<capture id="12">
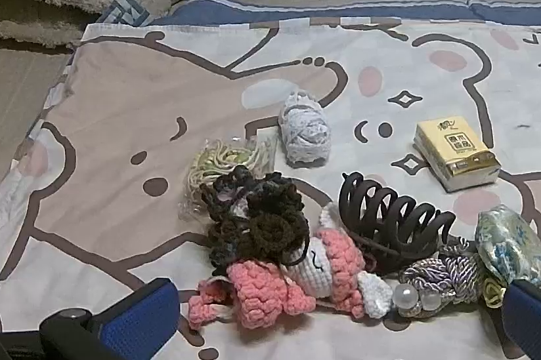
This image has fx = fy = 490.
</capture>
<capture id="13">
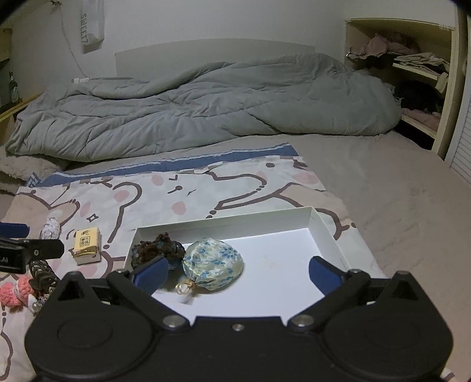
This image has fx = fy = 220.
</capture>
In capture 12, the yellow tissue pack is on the right.
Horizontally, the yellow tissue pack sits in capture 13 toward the left.
